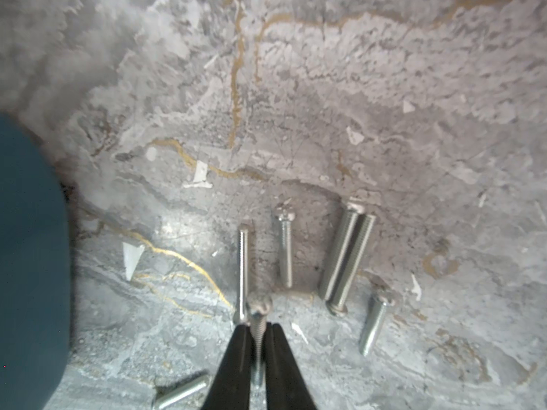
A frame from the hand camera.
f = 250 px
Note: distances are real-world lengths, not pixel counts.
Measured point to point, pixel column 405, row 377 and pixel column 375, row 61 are 0.136 m apart.
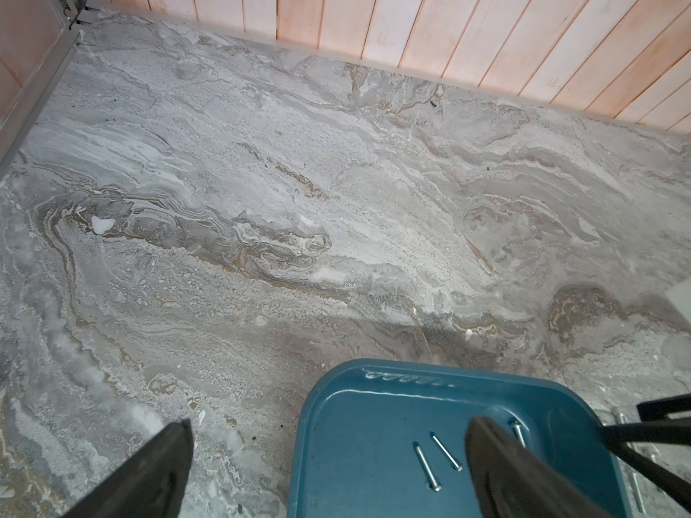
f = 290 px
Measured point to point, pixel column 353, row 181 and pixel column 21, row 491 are 0.374 m apart.
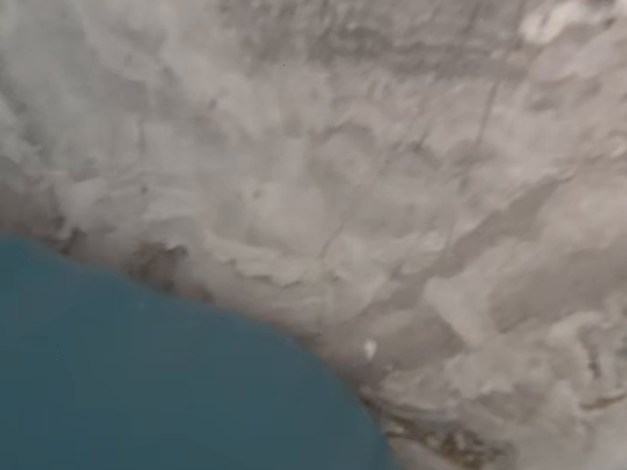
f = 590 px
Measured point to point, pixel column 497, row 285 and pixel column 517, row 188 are 0.015 m apart.
